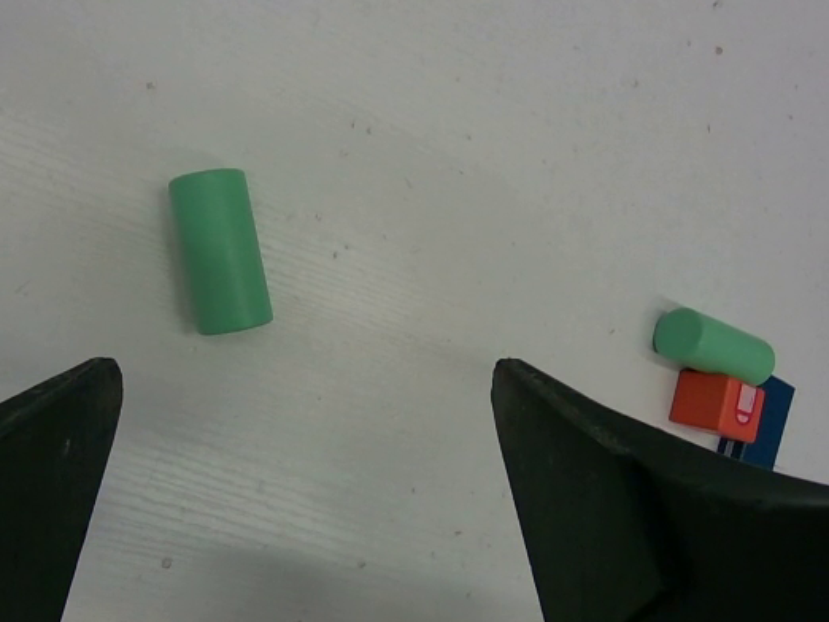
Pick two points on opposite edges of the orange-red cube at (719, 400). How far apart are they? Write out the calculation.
Physical size ≈ 3.1 cm
Edge pixels: (710, 430), (727, 376)
Apparent size = √((727 − 710)² + (430 − 376)²) = 57 px
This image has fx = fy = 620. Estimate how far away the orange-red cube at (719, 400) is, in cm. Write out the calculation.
Depth = focal length × physical size / apparent size = 620 × 3.1 / 57 = 33.7 cm
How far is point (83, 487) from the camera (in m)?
0.13
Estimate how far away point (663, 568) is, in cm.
7.5
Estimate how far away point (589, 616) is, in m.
0.10
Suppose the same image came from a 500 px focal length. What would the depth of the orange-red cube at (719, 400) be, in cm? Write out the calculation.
Depth = focal length × physical size / apparent size = 500 × 3.1 / 57 = 27.2 cm
